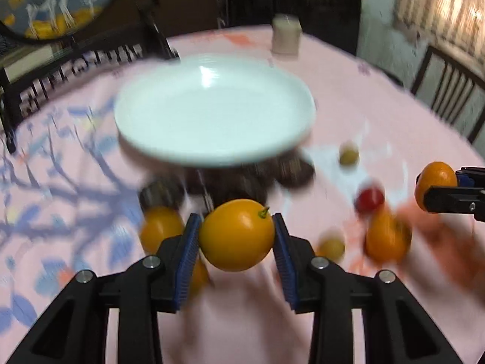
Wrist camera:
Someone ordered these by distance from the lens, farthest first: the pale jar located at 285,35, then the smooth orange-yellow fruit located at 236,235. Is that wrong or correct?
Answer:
Correct.
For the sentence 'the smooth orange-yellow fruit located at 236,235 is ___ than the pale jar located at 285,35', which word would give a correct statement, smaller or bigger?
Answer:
Smaller.
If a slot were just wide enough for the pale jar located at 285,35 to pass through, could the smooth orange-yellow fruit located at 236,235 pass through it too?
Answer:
Yes.
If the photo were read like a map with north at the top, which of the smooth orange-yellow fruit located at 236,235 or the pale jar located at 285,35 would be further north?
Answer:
The pale jar.
